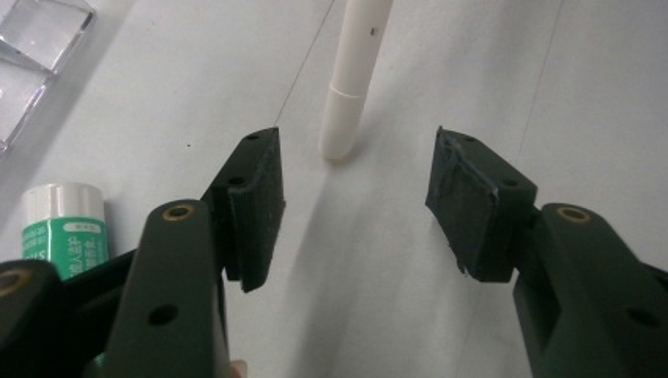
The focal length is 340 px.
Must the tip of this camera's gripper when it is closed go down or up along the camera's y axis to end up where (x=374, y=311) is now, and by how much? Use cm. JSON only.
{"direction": "down", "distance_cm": 4.5}

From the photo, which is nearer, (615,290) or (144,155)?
(615,290)

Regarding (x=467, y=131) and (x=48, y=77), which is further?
(x=48, y=77)

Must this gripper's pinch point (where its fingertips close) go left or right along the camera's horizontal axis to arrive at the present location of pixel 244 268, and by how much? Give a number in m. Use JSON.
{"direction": "left", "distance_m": 0.027}

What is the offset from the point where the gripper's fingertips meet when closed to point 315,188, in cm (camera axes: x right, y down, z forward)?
(-1.2, 0.4, 2.2)

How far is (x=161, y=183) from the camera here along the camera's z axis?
0.142 m

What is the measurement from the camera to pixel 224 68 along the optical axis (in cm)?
15.4

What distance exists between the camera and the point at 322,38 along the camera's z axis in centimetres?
14.9

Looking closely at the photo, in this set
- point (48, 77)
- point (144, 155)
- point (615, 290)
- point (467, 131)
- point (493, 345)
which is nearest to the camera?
point (615, 290)

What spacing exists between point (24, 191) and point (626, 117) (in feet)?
0.806

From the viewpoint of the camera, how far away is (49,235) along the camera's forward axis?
116 mm

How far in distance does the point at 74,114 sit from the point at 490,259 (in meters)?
0.189

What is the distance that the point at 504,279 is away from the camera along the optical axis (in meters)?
0.084

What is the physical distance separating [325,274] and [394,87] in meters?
0.077

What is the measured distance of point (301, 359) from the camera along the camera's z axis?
112 mm

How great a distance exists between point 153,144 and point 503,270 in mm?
143

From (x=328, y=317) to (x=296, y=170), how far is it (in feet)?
0.180

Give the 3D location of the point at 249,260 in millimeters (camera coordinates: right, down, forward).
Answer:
(-21, 17, 83)

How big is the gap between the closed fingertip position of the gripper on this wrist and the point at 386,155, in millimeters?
27

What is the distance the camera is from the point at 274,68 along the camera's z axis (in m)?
0.149

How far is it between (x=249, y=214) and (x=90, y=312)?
0.116 feet

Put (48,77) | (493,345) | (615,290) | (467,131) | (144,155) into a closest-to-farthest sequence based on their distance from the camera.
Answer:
(615,290) < (493,345) < (467,131) < (144,155) < (48,77)

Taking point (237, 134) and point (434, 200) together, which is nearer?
point (434, 200)

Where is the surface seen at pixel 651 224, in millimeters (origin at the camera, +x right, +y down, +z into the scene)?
(98, 11, 105)

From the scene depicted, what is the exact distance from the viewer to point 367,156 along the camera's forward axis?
0.129 m

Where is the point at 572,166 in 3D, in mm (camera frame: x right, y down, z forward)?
(81, -8, 115)

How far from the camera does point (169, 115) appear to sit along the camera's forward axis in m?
0.152
